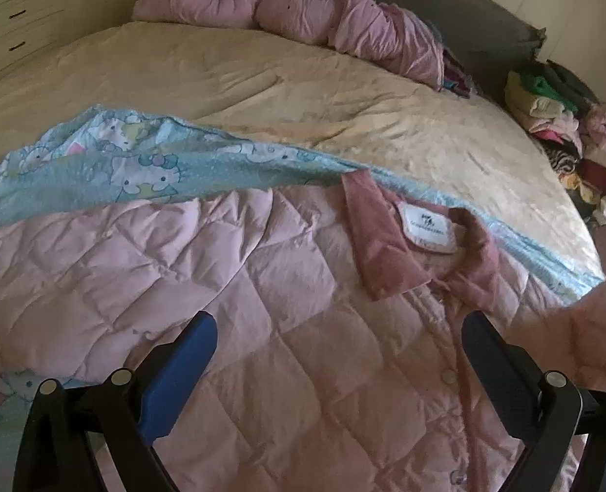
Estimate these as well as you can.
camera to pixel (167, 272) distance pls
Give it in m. The camera is 0.234 m from pixel (167, 272).
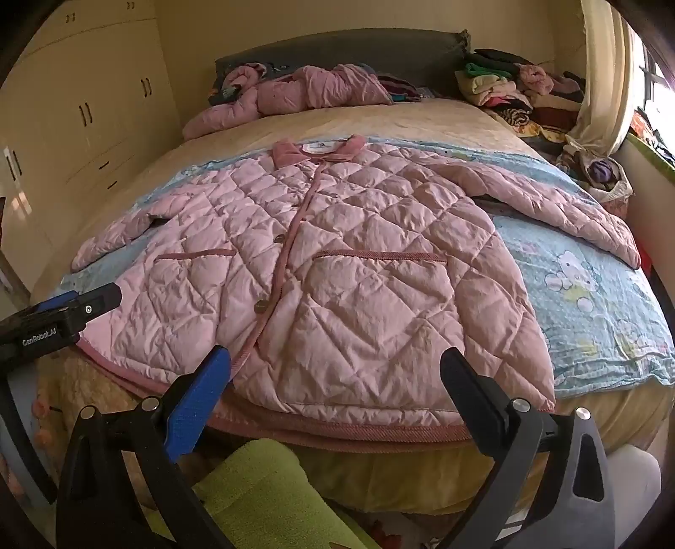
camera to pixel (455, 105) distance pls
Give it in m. The camera is 1.190 m from pixel (455, 105).
